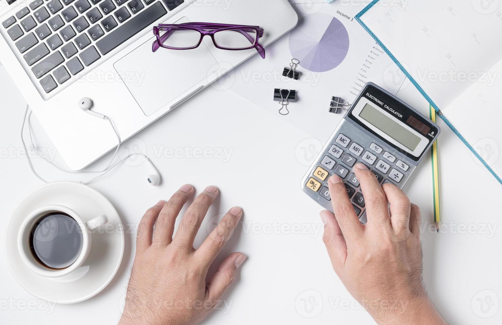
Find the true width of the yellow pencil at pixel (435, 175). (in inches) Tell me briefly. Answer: The yellow pencil at pixel (435, 175) has a width of 0.3 in.
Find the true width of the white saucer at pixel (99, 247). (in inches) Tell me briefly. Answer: The white saucer at pixel (99, 247) has a width of 5.6 in.
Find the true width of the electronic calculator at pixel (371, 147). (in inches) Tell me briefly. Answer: The electronic calculator at pixel (371, 147) has a width of 4.3 in.
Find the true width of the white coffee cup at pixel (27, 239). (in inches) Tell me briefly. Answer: The white coffee cup at pixel (27, 239) has a width of 3.0 in.
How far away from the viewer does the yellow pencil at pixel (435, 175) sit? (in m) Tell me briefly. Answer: The range from the camera to the yellow pencil at pixel (435, 175) is 0.542 m.
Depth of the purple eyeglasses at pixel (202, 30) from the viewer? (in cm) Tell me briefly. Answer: The purple eyeglasses at pixel (202, 30) sits 50.7 cm from the camera.
